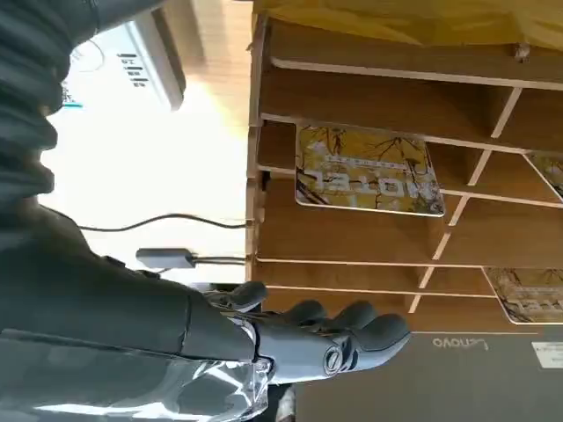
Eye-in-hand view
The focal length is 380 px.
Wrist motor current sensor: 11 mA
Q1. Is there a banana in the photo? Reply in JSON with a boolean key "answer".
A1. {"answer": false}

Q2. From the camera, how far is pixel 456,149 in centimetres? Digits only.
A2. 17.9

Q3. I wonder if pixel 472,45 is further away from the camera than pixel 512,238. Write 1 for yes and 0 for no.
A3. 0

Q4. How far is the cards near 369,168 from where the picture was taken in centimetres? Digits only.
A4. 13.9

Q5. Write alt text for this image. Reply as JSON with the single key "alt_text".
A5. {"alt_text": "Dark robotic hand next to a wooden compartment shelf holding yellow patterned cards"}

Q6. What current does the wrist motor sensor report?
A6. 11 mA

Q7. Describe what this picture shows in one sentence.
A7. A dark robotic hand reaches beside a wooden shelf with compartments, some of which hold yellow patterned cards, with a bright white surface and a cable to the left.

